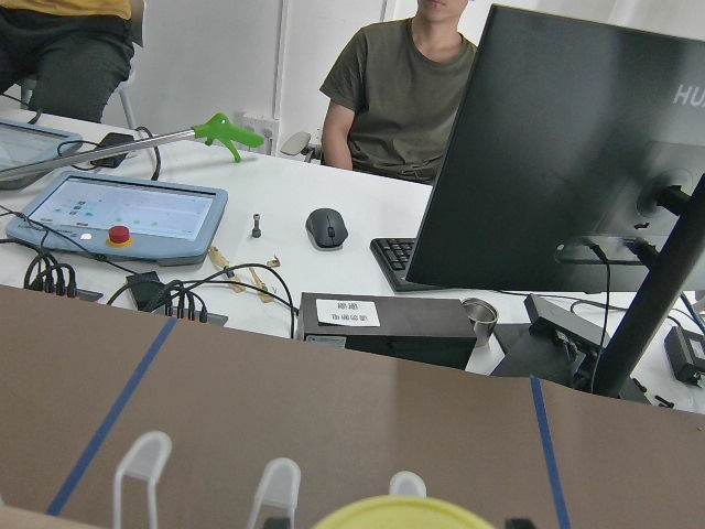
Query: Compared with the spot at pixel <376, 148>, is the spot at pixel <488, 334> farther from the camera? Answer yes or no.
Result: No
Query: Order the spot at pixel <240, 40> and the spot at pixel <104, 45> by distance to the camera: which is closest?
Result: That would be the spot at pixel <104, 45>.
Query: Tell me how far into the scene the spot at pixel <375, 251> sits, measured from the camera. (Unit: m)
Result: The camera is 0.91 m from the spot at pixel <375, 251>.
